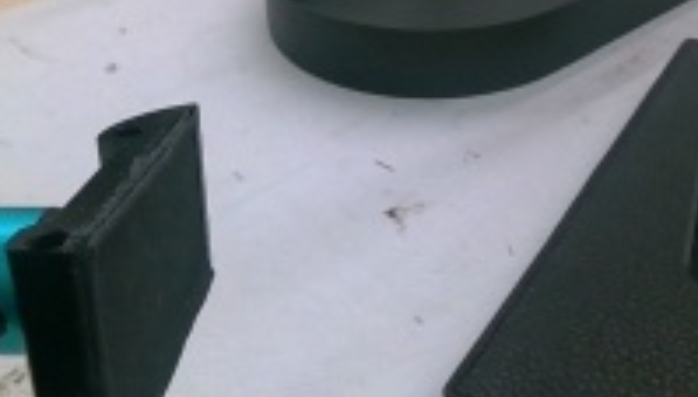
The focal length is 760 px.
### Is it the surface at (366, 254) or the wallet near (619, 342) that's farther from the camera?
the surface at (366, 254)

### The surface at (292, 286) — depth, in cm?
22.5 cm

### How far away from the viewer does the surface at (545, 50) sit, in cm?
29.1 cm

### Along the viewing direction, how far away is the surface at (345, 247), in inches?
9.3 in

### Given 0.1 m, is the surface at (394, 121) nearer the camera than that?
no

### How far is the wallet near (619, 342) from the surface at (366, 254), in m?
0.080 m

